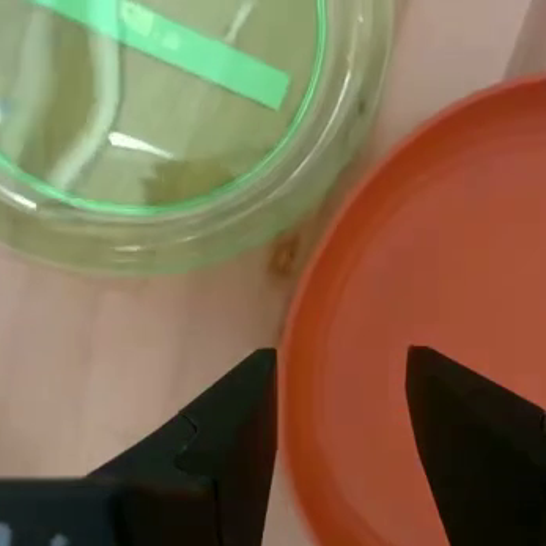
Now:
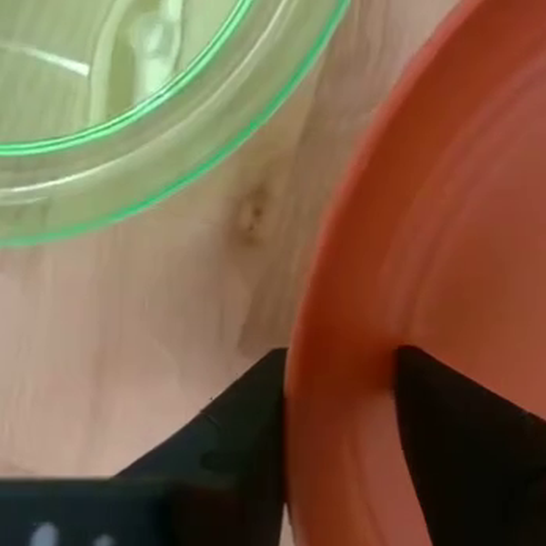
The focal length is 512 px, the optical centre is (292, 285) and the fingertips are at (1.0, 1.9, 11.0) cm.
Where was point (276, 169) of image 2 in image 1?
[304, 229]
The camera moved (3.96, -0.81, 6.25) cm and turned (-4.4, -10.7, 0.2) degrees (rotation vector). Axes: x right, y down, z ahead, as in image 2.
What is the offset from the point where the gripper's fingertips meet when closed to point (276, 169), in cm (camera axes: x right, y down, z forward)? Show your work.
In image 1: (304, 229)
Lens distortion: small
With the camera's turn undone = (304, 229) rotated by (4.4, 10.7, -0.2) degrees = (402, 187)
Parallax in x = 402 − 276 = 126 px
Pixels from centre = 402 − 292 = 110 px
Depth = (focal length × move right − pixels from centre × move ahead) ÷ parallax = (512 × 3.96 − 110 × 6.25) ÷ 126 = (2027.52 − 687.5) ÷ 126 = 1340.02 ÷ 126 = 10.6 cm
Right of the camera = (x − centre x) × depth ÷ focal length = (276 − 292) × 10.6 ÷ 512 = -0.3 cm
Down from the camera = (y − centre y) × depth ÷ focal length = (169 − 285) × 10.6 ÷ 512 = -2.4 cm
Offset = (right, down, depth) − fingertips = (-0.3, -2.4, 10.6) − (1.0, 1.9, 11.0) = (-1.3, -4.3, -0.4) cm
Is that point where the fingertips would close? no
